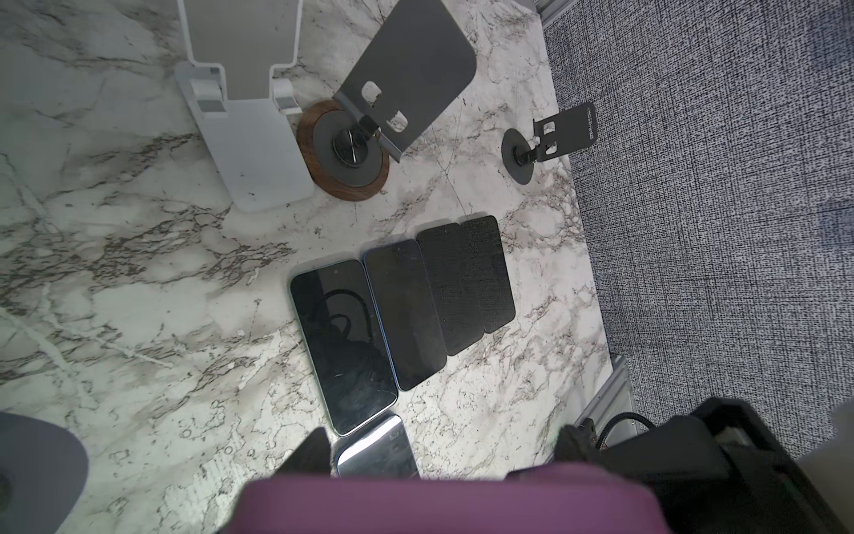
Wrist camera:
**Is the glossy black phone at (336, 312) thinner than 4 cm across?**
No.

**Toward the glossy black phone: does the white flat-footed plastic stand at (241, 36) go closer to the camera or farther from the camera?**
farther

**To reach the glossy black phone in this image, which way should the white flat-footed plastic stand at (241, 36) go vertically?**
down

